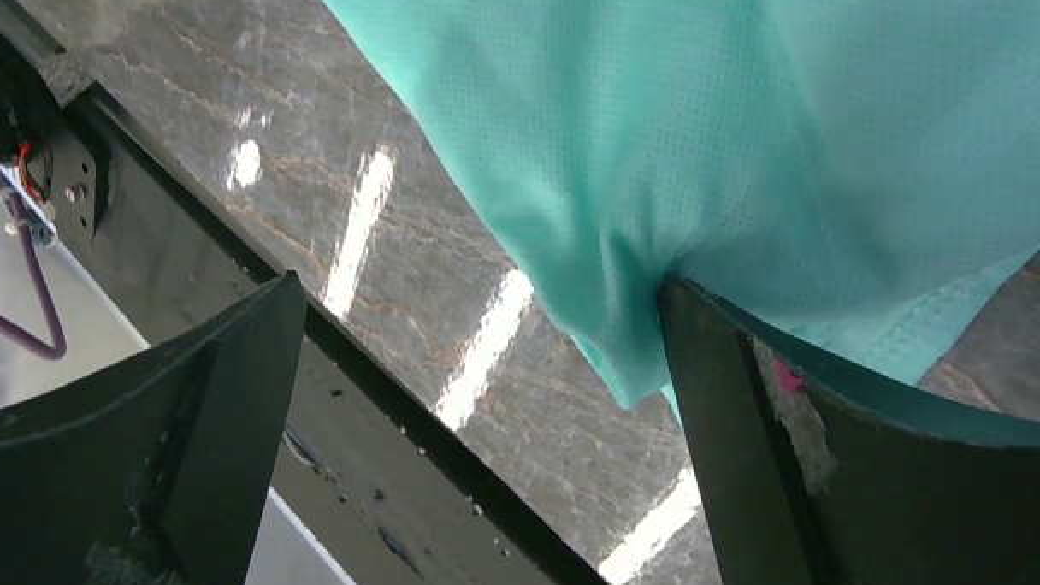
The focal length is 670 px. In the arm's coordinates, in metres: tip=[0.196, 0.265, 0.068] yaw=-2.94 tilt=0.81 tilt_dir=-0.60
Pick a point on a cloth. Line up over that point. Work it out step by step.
Cloth: at (707, 35)
Where the gripper would land: (513, 273)
Gap right in the picture ≈ 0.037 m
Gap up in the picture ≈ 0.056 m
Picture right, in the arm's axes = (cos(yaw), sin(yaw)) = (cos(-2.94), sin(-2.94)) = (-0.980, -0.200)
Picture up, in the arm's axes = (-sin(yaw), cos(yaw)) = (0.200, -0.980)
Move = gap right × picture right + gap up × picture up = 0.037 × (-0.980, -0.200) + 0.056 × (0.200, -0.980) = (-0.025, -0.062) m
New position = tip + move = (0.196, 0.265) + (-0.025, -0.062) = (0.171, 0.203) m
Length of the move = √((-0.025)² + (-0.062)²) = 0.067 m
Lined up already (within 0.02 m)? 0.067 ≥ 0.02, so no
